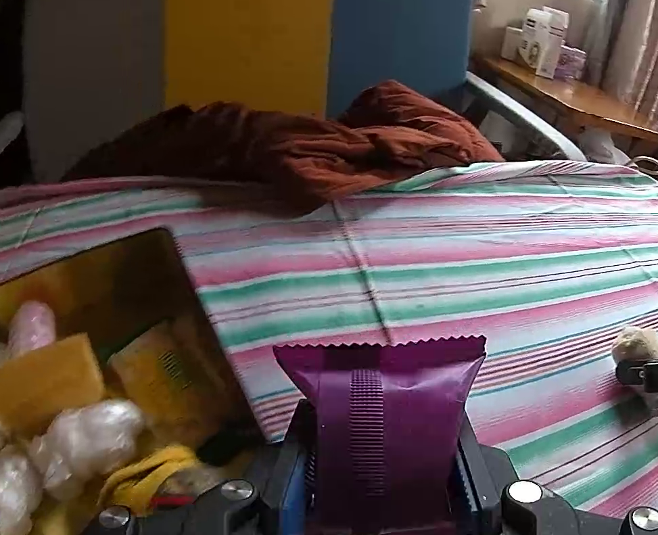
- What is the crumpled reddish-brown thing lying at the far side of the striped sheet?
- A bunched-up piece of fabric
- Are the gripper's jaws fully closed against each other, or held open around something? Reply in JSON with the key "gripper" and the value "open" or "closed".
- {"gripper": "open"}
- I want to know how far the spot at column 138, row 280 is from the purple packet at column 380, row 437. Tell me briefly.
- 27.7 cm or so.
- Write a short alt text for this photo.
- A gripper holds a shiny purple packet over a striped bed sheet, beside a box of assorted items.
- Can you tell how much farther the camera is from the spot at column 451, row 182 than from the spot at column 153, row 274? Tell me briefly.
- 17.2 cm more distance.
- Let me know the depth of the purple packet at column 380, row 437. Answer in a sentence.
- That's 8.9 cm.
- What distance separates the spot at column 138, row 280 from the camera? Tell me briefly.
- Roughly 30.9 cm from the viewpoint.
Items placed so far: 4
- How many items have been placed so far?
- So far, 4 items have been placed.
